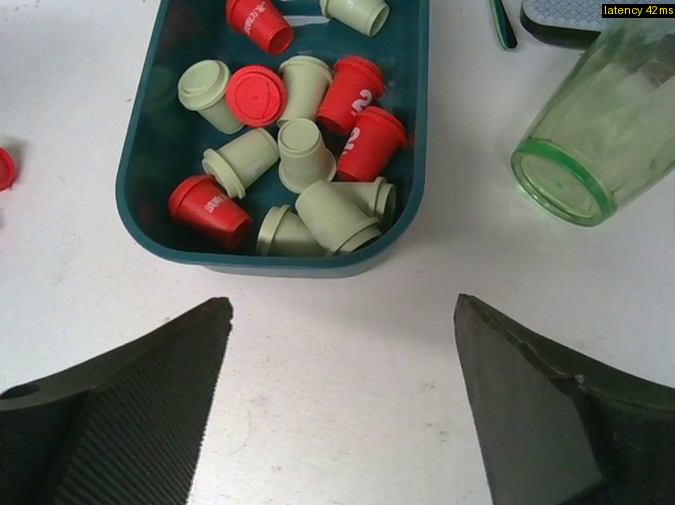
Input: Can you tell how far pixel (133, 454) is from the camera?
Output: 82 mm
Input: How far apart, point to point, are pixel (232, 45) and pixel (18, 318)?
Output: 239 mm
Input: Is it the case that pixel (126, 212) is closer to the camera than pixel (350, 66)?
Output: Yes
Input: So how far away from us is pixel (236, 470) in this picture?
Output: 255 mm
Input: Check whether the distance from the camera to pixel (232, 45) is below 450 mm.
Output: Yes
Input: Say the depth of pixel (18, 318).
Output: 300 mm
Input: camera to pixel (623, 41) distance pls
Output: 233 mm
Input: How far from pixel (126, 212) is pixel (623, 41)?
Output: 269 mm
